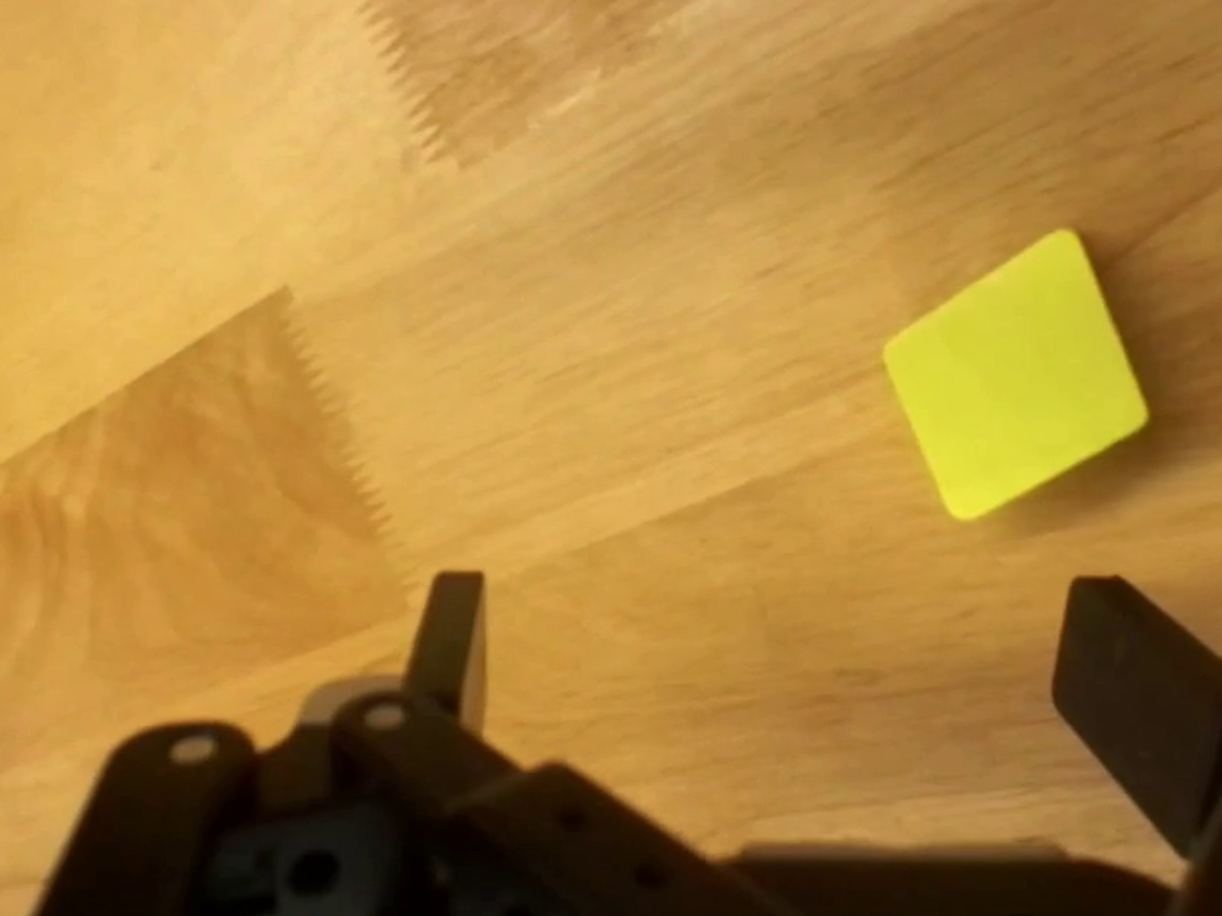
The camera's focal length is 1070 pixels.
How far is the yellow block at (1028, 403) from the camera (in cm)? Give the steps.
True size ≈ 2.8 cm
Edge pixels: (966, 289), (1065, 470)
Size in the image = √((1065 − 966)² + (470 − 289)²) = 206 px
Depth = focal length × true size ÷ size in the image = 1070 × 2.8 ÷ 206 = 14.5 cm
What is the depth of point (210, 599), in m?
0.266
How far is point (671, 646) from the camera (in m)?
0.216
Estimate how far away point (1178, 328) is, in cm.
16.6
